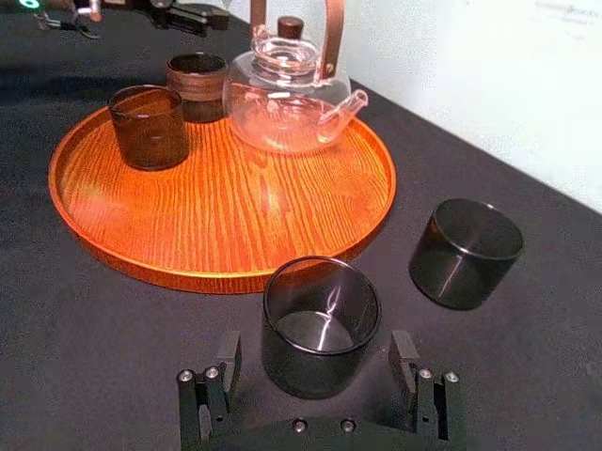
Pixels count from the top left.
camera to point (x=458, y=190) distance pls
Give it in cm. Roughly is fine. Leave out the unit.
38
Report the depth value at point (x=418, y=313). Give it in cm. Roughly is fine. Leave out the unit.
27
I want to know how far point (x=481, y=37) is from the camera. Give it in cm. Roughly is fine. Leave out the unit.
42
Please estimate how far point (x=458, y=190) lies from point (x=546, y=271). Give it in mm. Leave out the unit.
115
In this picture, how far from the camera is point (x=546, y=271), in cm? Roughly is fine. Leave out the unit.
31
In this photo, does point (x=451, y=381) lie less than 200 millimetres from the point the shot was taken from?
Yes.
